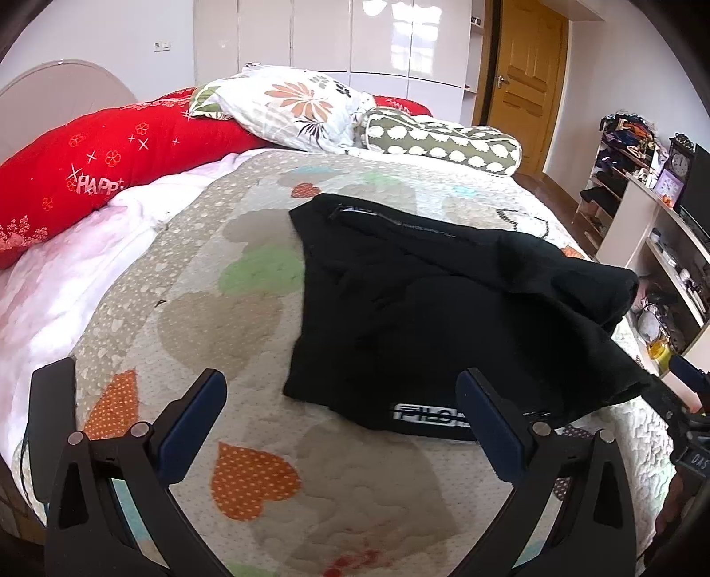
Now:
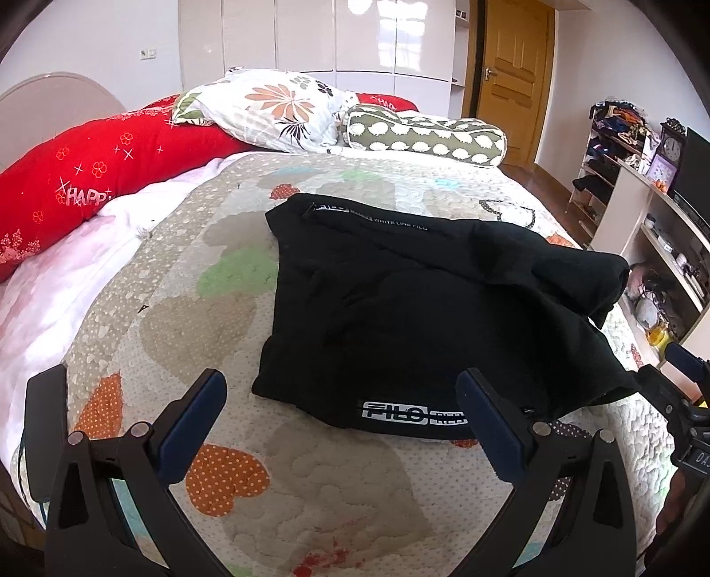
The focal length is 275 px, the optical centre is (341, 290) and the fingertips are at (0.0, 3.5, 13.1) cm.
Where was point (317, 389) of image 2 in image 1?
[351, 391]
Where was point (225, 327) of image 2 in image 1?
[250, 326]
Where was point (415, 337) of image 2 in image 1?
[442, 342]
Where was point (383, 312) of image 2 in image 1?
[412, 317]
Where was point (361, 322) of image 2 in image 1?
[391, 326]
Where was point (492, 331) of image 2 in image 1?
[512, 339]
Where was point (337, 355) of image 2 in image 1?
[369, 358]
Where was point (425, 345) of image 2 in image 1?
[452, 350]
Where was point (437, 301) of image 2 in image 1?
[462, 308]
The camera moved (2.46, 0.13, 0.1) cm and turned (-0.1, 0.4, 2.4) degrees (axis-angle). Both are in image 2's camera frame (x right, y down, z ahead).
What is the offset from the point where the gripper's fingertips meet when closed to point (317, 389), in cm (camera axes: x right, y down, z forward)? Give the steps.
In image 1: (351, 391)
Lens distortion: too large to triangulate
Estimated depth ≈ 17.3 cm
Right of the camera ≈ -1.6 cm
Down from the camera ≈ 6.5 cm
From the fingertips = (right, down, depth) - fingertips = (-1.6, 6.5, 17.3) - (0.0, 3.5, 13.1) = (-1.6, 3.0, 4.2) cm
Would closing now pinch that exact spot? no
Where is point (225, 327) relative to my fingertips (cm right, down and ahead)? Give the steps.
In image 1: (250, 326)
Lens distortion: too large to triangulate
Estimated depth ≈ 23.2 cm
Right of the camera ≈ -10.6 cm
Down from the camera ≈ 3.3 cm
From the fingertips = (right, down, depth) - fingertips = (-10.6, 3.3, 23.2) - (0.0, 3.5, 13.1) = (-10.6, -0.2, 10.1) cm
Would closing now pinch that exact spot? no
